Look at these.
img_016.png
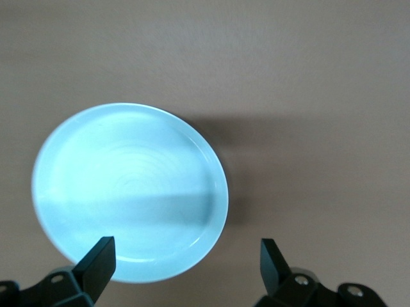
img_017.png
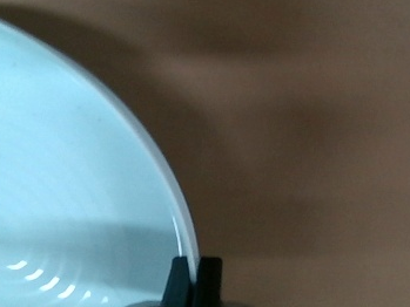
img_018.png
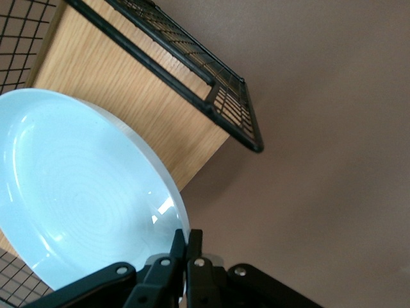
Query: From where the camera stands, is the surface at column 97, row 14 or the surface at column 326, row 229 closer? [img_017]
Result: the surface at column 97, row 14
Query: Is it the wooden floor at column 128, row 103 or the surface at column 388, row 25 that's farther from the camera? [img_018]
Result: the surface at column 388, row 25
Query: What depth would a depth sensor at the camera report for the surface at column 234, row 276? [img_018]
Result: approximately 4.2 inches
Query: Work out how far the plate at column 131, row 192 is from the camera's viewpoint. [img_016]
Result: approximately 9.8 inches
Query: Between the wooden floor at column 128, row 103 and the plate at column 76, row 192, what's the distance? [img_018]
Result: approximately 3.0 inches
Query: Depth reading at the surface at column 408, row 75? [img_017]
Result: approximately 6.4 inches
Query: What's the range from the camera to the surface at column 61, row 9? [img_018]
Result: approximately 6.8 inches
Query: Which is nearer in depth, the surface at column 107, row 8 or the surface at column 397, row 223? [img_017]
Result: the surface at column 107, row 8
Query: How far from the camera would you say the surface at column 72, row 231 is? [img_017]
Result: approximately 7.0 inches
